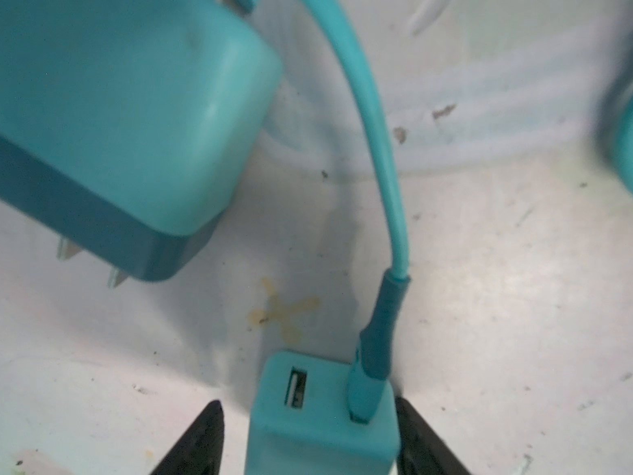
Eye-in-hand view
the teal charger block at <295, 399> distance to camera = 3.1 inches.
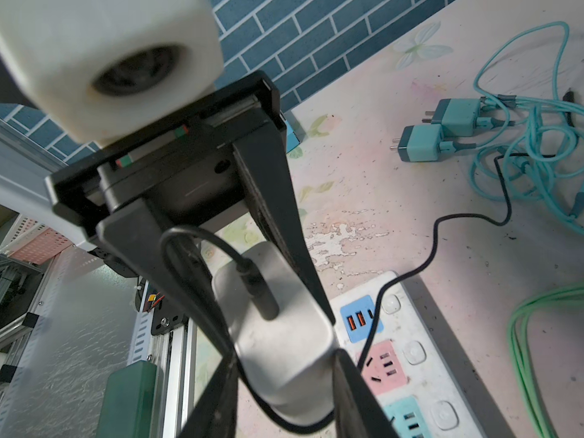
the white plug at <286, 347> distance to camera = 3.6 inches.
